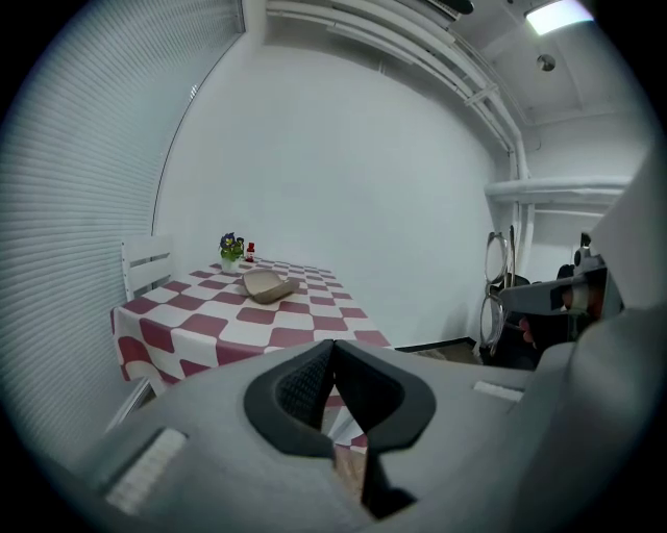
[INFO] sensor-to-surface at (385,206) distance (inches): 42.0
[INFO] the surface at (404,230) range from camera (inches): 45.0
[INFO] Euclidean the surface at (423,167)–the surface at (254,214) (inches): 53.0
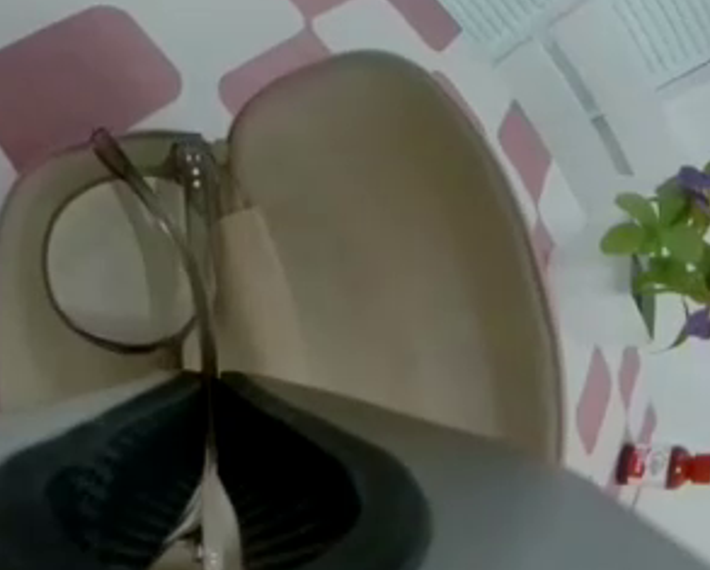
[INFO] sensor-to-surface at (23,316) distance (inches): 3.8
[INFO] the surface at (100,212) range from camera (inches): 4.1
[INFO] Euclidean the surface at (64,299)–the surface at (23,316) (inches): 0.7
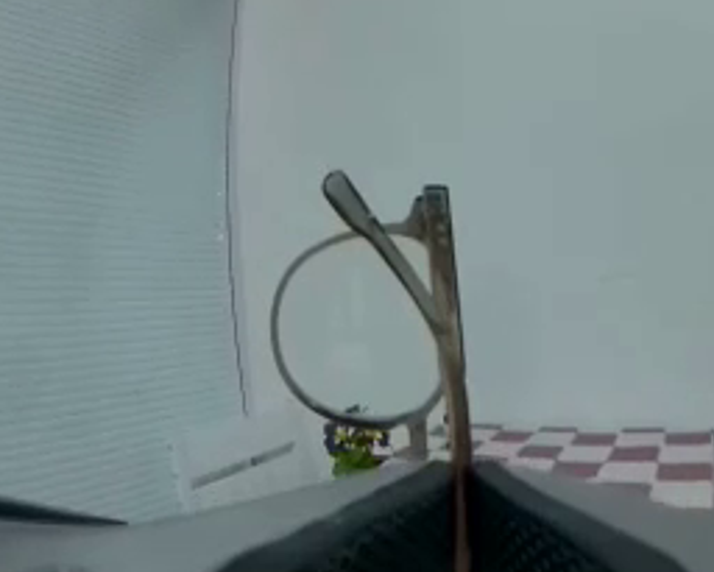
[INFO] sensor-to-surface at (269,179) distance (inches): 47.3
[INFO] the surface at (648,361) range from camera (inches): 26.3
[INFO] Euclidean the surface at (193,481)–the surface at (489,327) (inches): 29.4
